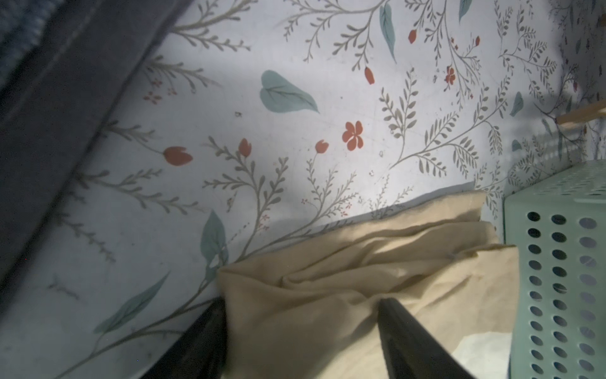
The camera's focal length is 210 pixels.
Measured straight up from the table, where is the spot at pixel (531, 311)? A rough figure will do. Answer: around 2 centimetres
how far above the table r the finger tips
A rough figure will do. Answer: around 2 centimetres
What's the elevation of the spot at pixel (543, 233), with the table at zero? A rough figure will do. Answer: around 3 centimetres
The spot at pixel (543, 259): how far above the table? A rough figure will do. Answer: around 3 centimetres
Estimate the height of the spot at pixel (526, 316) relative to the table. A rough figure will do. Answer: around 2 centimetres
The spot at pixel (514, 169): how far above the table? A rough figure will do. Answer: around 0 centimetres
